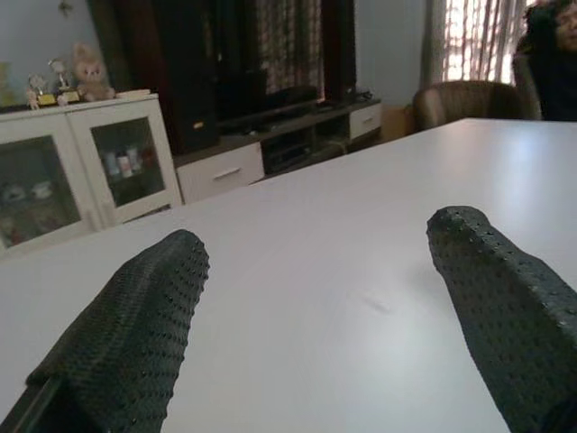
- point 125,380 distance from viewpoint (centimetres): 6.1
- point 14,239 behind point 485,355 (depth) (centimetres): 97.8
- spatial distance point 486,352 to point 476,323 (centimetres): 0.7
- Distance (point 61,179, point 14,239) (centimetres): 21.6
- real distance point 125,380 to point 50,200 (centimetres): 128.9
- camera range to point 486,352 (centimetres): 7.7
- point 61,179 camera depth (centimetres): 112.6
